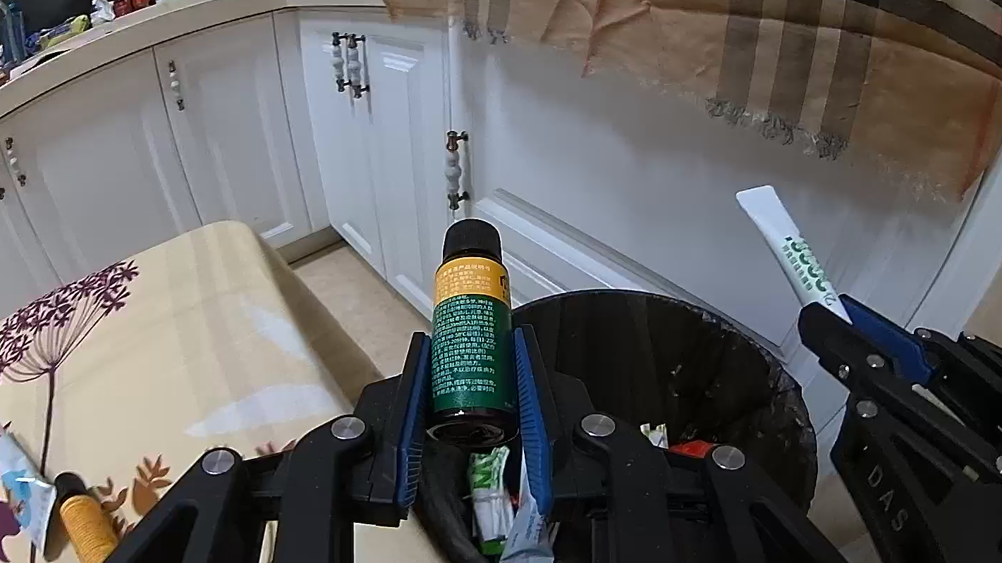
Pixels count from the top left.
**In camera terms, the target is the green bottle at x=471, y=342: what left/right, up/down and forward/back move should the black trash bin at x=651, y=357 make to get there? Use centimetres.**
15.5 centimeters to the left, 7.7 centimeters up, 23.3 centimeters back

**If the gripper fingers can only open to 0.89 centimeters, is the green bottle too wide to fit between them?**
yes

